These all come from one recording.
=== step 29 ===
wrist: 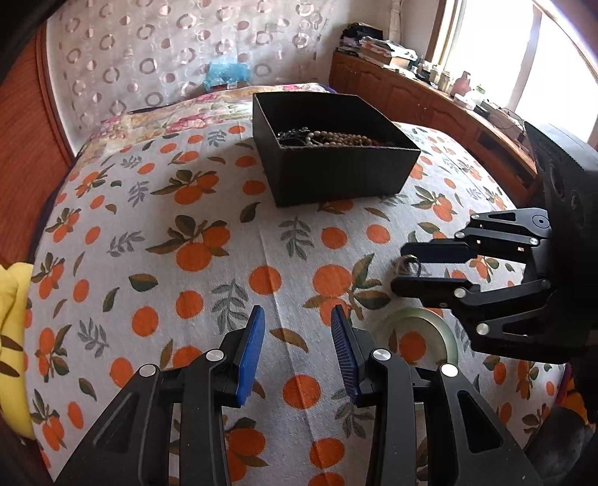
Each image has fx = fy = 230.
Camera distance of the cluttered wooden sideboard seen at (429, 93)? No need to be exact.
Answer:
~98 centimeters.
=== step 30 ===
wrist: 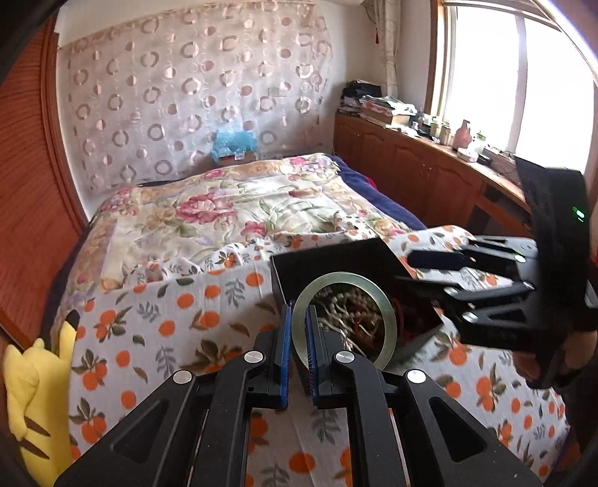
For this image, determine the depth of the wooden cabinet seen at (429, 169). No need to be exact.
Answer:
~122 centimeters.
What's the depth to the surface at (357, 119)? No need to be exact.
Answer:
~167 centimeters.
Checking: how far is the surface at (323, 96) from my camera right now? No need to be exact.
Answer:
~172 centimeters.
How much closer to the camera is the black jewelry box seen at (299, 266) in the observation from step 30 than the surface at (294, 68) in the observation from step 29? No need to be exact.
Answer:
129 centimeters.
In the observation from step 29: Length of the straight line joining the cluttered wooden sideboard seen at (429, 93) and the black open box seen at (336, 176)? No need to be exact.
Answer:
~145 centimeters.
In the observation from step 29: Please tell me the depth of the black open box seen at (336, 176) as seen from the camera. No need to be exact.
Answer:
~17 centimeters.
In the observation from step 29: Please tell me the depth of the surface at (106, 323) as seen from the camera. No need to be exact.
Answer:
~11 centimeters.
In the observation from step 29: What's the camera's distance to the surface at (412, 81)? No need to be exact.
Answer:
~104 centimeters.
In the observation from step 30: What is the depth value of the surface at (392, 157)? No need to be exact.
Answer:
~149 centimeters.
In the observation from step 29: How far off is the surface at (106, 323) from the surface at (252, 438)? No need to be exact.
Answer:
~12 centimeters.
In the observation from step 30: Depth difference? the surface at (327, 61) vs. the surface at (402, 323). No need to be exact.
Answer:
~130 centimeters.
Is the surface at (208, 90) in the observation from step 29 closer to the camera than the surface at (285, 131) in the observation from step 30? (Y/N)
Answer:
Y.
